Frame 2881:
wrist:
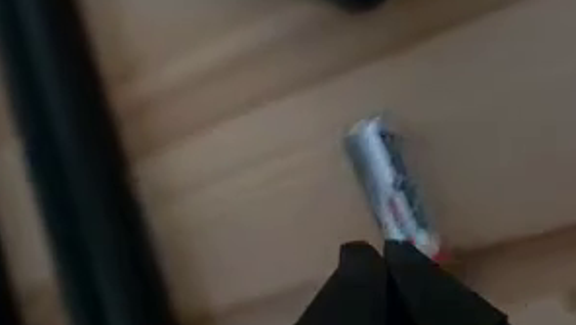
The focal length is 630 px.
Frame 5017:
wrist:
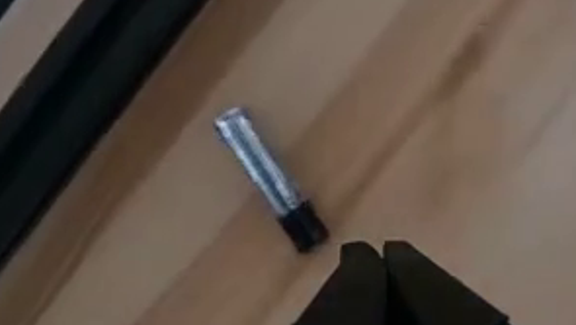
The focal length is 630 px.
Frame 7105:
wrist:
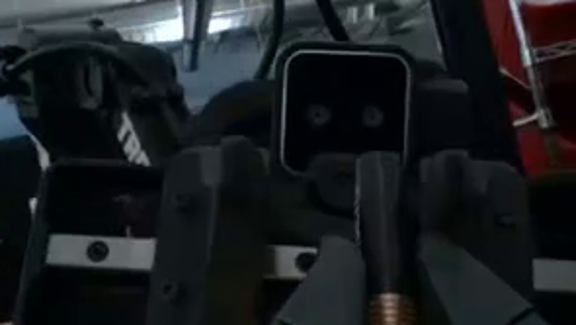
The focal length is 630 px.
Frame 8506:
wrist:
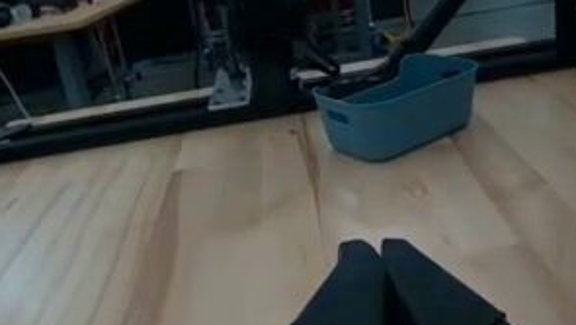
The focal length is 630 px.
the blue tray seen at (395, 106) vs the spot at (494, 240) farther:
blue tray seen at (395, 106)
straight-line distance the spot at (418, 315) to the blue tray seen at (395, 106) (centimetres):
50.6
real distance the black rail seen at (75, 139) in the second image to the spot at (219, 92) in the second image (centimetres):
3.9
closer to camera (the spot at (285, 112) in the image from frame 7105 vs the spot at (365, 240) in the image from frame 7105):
spot at (365, 240) in the image from frame 7105
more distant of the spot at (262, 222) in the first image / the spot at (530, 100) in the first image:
spot at (262, 222) in the first image
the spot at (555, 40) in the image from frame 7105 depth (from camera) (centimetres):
138.7
